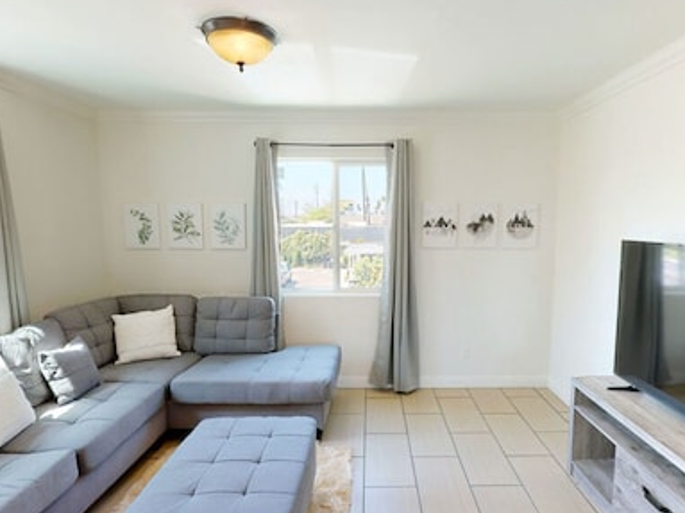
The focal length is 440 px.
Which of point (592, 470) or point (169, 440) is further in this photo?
point (169, 440)

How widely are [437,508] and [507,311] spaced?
6.56ft

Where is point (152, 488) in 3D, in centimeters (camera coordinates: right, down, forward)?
(-75, 94, 181)

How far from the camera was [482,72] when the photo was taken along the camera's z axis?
2683 mm

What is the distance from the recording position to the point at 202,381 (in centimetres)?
297

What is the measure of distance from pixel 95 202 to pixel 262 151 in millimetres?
1484

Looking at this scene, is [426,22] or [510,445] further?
[510,445]

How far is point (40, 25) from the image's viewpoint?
225 centimetres

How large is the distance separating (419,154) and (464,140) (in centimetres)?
40

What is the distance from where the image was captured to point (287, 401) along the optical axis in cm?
292

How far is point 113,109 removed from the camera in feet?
12.6

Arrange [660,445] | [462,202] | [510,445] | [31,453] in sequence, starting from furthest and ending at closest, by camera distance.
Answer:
[462,202] > [510,445] > [31,453] > [660,445]

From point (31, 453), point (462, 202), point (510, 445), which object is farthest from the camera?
point (462, 202)

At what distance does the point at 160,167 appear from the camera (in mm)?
3925

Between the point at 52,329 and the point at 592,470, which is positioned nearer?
the point at 592,470

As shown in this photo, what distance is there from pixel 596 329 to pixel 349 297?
197cm

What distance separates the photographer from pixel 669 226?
229 cm

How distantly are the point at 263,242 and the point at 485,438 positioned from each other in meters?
2.30

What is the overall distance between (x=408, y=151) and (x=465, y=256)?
3.38 feet

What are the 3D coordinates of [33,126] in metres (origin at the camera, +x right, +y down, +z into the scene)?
(-2.14, -0.90, 3.28)

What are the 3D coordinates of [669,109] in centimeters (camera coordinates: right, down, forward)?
(179, -80, 230)

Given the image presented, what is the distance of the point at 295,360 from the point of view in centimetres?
332

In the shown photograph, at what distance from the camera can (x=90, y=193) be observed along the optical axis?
385cm
